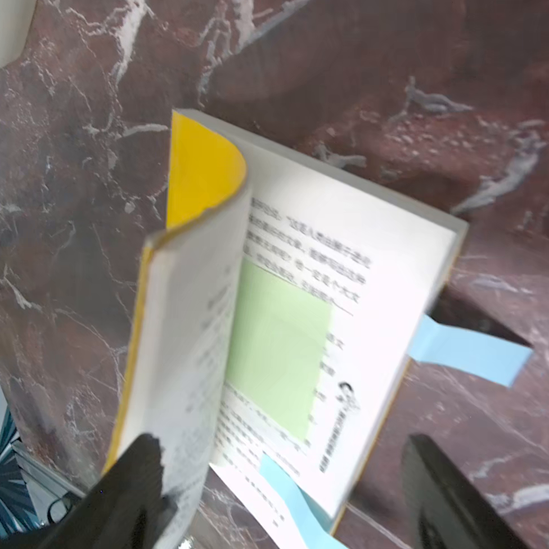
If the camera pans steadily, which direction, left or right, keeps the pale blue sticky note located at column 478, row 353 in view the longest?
right
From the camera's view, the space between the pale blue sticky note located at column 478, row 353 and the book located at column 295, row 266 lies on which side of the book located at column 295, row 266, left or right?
right
